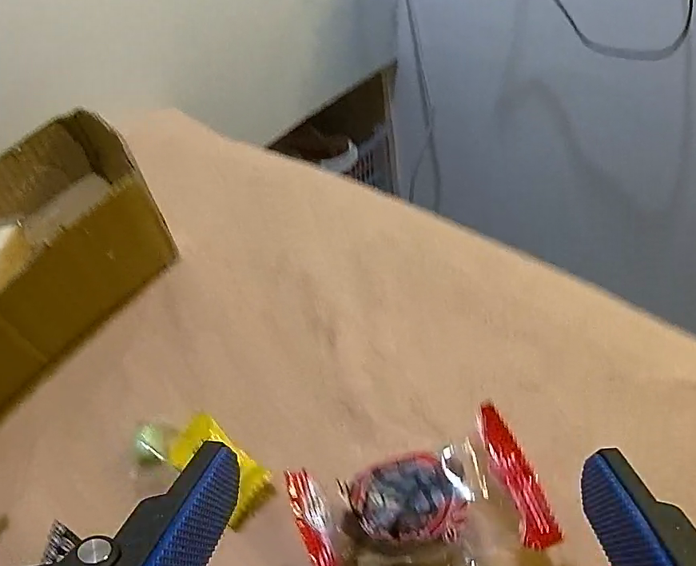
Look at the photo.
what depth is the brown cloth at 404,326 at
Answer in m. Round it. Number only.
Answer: 0.22
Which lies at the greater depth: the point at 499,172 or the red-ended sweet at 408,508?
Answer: point at 499,172
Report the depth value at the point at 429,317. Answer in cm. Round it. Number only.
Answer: 22
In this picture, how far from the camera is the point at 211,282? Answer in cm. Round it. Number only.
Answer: 26
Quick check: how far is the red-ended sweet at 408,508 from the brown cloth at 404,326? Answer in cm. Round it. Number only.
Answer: 9
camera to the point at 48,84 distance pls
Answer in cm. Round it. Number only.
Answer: 34
